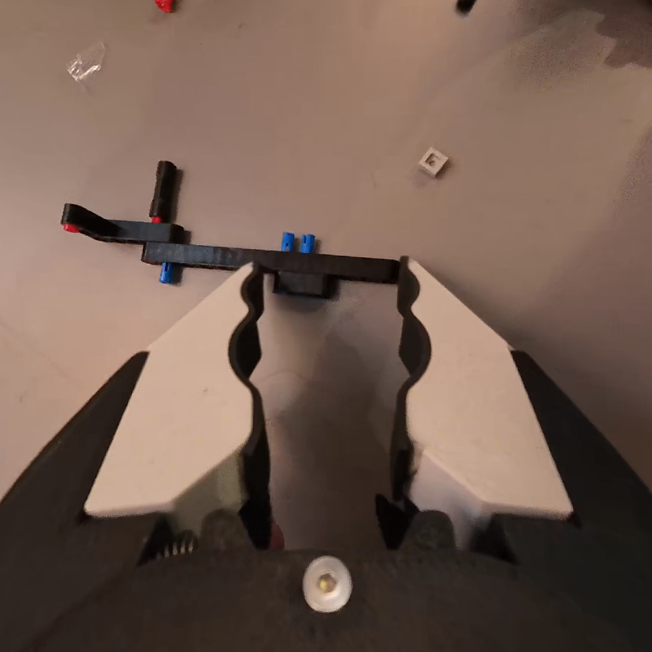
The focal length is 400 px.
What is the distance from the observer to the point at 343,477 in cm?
14.9

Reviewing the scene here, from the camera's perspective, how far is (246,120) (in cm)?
16.8

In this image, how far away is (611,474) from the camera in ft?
0.22

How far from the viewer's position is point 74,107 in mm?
180

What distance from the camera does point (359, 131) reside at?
6.31 inches

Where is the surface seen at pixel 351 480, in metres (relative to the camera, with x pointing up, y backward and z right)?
(-0.055, -0.148, 0.009)

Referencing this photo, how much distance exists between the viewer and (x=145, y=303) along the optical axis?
0.545 ft

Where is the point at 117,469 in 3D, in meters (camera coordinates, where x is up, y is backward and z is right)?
(-0.024, -0.068, -0.035)

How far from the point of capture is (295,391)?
154mm

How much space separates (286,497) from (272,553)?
0.10m

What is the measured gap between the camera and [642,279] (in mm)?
140

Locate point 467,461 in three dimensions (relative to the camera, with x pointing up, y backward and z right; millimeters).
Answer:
(-23, -69, 24)

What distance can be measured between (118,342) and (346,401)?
0.316 feet

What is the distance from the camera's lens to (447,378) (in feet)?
0.28

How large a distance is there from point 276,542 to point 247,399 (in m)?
0.09
